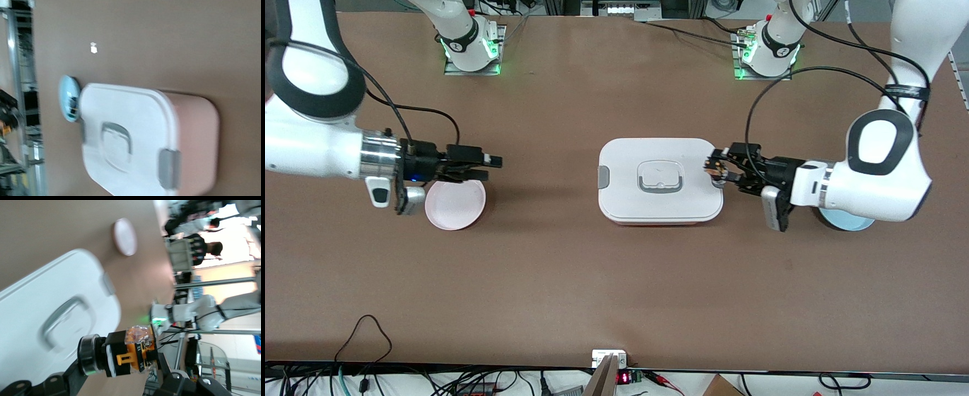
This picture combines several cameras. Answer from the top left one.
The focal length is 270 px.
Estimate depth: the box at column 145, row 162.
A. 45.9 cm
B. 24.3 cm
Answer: A.
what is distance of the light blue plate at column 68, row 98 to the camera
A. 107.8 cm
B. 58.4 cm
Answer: A.
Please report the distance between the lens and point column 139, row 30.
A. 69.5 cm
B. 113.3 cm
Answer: A.
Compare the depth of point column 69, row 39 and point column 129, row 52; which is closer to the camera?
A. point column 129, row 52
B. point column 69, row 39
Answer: A.
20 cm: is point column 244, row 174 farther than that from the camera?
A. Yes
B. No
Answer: A.
